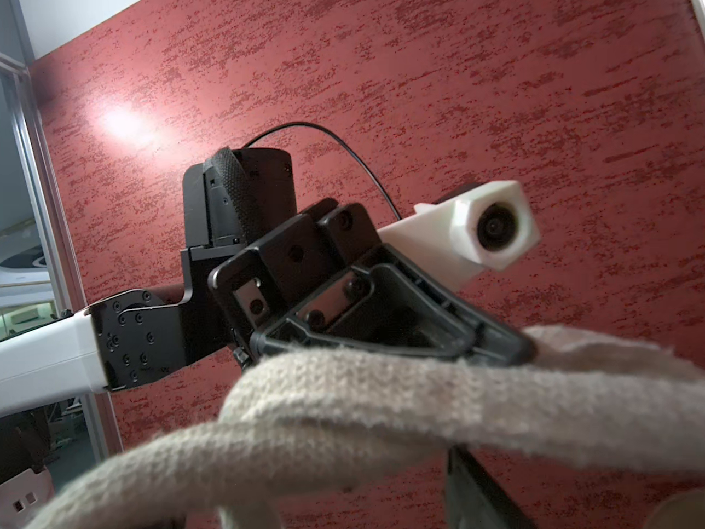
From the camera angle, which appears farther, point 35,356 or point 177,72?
point 177,72

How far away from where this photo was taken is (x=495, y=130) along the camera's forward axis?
1.763ft

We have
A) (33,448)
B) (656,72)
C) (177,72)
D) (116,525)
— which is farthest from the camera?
(177,72)

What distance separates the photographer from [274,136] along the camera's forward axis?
22.42 inches

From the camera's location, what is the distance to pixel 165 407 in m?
0.61

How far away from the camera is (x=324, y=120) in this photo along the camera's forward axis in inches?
22.05

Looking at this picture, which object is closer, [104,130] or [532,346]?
[532,346]

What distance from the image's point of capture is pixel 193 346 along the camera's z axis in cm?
21.4

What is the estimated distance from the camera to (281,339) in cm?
12.7

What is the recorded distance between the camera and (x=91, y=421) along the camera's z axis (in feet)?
1.94

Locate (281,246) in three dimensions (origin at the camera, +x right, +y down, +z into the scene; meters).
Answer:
(-0.029, -0.007, 0.144)

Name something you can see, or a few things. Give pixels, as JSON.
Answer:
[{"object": "cream woven strap handle", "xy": [361, 396]}]

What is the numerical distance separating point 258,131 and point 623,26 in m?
0.51

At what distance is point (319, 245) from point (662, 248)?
0.55 meters

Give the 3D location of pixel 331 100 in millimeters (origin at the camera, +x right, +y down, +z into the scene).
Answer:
(-35, -234, 558)

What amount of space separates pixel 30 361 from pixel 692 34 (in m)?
0.78

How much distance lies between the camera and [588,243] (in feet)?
1.74

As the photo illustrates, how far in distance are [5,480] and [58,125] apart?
575 millimetres
